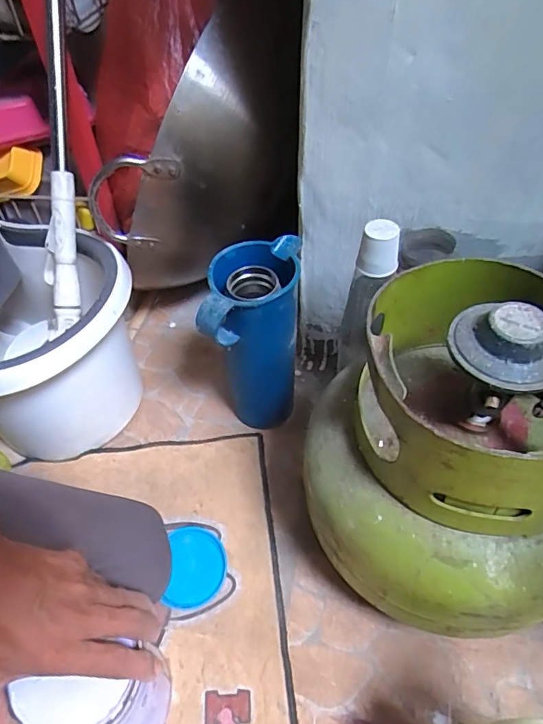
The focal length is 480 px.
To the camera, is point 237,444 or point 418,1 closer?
point 418,1

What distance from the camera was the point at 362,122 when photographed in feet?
1.455

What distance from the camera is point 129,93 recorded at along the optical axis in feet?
1.968

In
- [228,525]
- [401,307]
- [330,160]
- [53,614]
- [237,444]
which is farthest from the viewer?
[237,444]

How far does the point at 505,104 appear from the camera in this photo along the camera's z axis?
42.2cm

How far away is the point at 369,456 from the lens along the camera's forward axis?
14.77 inches

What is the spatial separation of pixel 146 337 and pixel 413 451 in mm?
533

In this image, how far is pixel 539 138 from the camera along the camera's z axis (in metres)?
0.435

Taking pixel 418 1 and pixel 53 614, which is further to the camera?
pixel 418 1

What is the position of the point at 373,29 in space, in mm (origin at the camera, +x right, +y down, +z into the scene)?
(80, -265, 394)

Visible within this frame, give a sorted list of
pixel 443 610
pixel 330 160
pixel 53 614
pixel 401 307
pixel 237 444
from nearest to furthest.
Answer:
pixel 53 614 < pixel 443 610 < pixel 401 307 < pixel 330 160 < pixel 237 444

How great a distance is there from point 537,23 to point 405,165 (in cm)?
13.4

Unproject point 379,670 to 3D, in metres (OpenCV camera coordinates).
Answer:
(0.098, 0.285, 0.453)

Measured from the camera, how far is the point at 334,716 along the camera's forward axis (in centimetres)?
42.8

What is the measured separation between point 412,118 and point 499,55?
0.073 meters

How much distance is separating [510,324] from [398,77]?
23.7 cm

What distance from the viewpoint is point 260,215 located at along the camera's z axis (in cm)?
65.8

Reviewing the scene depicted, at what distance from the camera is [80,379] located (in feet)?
1.648

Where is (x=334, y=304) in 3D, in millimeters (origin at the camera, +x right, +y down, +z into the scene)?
(76, -71, 607)

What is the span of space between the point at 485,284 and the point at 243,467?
0.342 m

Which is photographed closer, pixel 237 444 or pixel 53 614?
pixel 53 614

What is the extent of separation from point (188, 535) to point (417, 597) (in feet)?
0.835

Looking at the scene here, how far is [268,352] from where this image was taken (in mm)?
520
